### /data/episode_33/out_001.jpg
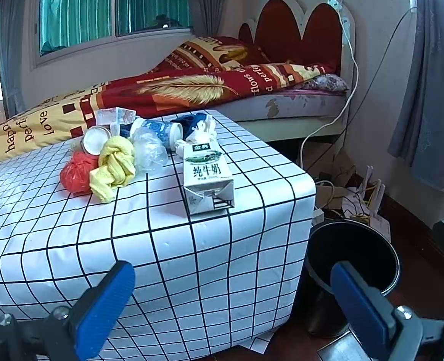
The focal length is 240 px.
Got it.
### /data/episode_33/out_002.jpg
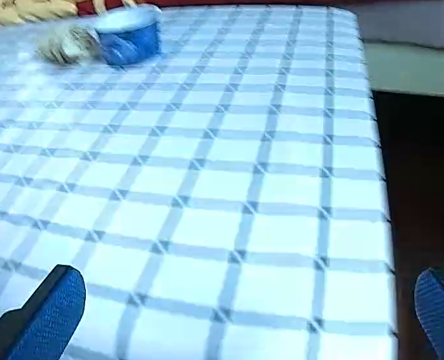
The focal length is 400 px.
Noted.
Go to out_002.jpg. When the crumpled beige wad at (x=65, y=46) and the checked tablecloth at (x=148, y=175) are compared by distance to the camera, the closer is the checked tablecloth.
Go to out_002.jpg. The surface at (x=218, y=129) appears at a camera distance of 313 mm.
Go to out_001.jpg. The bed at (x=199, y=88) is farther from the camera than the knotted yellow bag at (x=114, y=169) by 444 mm.
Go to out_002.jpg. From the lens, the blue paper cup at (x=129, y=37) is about 405 mm away.
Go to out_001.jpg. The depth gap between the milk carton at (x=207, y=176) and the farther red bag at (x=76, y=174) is 61 mm.
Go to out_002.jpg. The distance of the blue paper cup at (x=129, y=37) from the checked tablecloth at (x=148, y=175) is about 203 mm.
